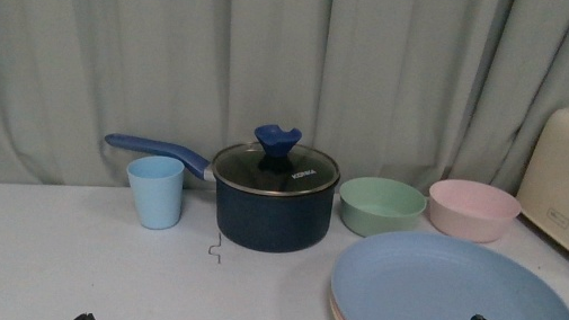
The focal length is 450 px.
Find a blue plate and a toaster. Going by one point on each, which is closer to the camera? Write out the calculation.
Blue plate: pixel (408, 290), depth ≈ 50.6 cm
Toaster: pixel (556, 188), depth ≈ 60.2 cm
Comparison: 50.6 < 60.2
Closer: blue plate
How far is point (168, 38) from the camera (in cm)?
58.3
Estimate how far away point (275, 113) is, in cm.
64.0
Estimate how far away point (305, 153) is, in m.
0.608
